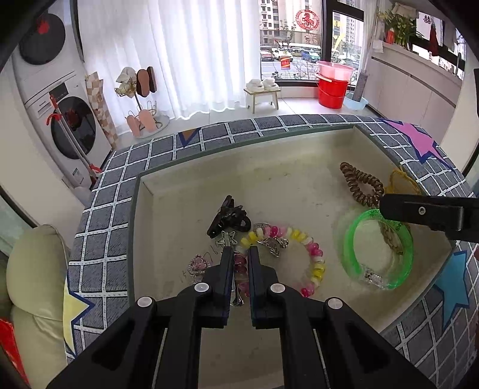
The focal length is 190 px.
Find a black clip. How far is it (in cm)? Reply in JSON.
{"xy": [232, 216], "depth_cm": 15.1}
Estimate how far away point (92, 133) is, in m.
1.06
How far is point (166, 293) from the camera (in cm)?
13.0
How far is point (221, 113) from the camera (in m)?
1.53
